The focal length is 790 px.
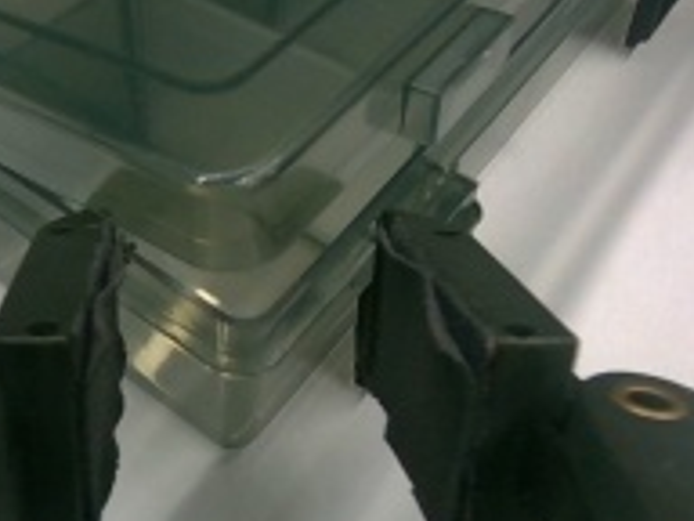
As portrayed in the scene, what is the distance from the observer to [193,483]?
125 millimetres

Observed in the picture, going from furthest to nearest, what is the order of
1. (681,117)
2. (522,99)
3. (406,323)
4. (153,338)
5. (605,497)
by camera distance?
(681,117), (522,99), (153,338), (406,323), (605,497)

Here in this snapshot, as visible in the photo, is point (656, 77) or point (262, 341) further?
point (656, 77)

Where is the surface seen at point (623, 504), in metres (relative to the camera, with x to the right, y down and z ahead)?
(0.021, 0.020, 0.066)

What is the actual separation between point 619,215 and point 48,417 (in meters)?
0.135

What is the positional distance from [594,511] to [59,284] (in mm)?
56

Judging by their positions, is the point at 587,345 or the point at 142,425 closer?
the point at 142,425

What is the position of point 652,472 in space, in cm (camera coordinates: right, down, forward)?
(2.4, 1.7, 6.9)

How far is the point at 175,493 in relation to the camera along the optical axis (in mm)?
123

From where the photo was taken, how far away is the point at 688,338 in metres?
0.157

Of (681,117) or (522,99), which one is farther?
(681,117)

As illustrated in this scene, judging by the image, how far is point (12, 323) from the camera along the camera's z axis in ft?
0.238

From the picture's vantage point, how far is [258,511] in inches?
4.86

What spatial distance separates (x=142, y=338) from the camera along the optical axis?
0.118m

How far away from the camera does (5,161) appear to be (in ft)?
0.353

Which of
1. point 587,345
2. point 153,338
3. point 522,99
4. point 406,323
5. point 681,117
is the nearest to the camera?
point 406,323

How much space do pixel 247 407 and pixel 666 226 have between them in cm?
10.1

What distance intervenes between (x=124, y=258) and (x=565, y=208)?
10.8 cm

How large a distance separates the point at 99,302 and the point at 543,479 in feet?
0.159

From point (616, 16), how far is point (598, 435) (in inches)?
6.72

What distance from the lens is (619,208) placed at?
176 mm

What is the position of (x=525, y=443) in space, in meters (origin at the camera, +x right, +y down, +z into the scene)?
(0.017, 0.018, 0.081)

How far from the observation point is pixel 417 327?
91 millimetres
